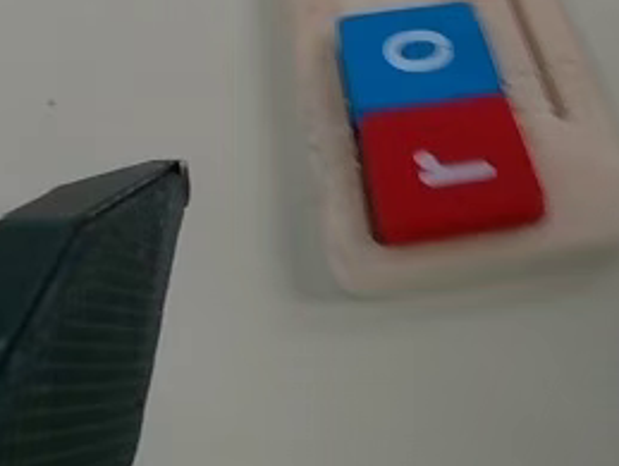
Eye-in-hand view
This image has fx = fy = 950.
Along the viewing direction, how far away is the spot at 393,244 in cm? Approx. 17.6 cm
Can you estimate how far the spot at 385,221 is from the spot at 146,366 in cm? Approx. 8.7 cm
How far off is the spot at 323,335 from whoever took this picture in cm? Approx. 17.0 cm
which one closer to camera, the spot at 146,366 or the spot at 591,72? The spot at 146,366
Could you estimate how far the spot at 385,221 is from the camera in cm? Approx. 17.5 cm
